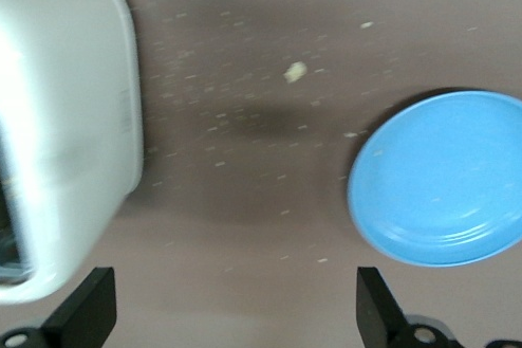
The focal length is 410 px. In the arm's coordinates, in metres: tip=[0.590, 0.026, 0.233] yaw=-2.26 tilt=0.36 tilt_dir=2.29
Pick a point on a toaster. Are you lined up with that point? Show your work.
Toaster: at (28, 127)
Spot straight below the gripper: (266, 77)
Gap right in the picture ≈ -0.130 m
Gap up in the picture ≈ 0.025 m (measured in the arm's xy plane; from this camera angle, the point appears below the landing spot)
Picture right, in the arm's axes = (cos(yaw), sin(yaw)) = (cos(-2.26), sin(-2.26)) = (-0.636, -0.772)
Picture up, in the arm's axes = (-sin(yaw), cos(yaw)) = (0.772, -0.636)
Move = gap right · picture right + gap up · picture up = -0.130 · (-0.636, -0.772) + 0.025 · (0.772, -0.636) = (0.102, 0.084) m
Target = tip + move = (0.590, 0.026) + (0.102, 0.084) = (0.692, 0.110) m
Distance to move = √(0.102² + 0.084²) = 0.132 m
Lined up (within 0.02 m)? 0.132 ≥ 0.02, so no
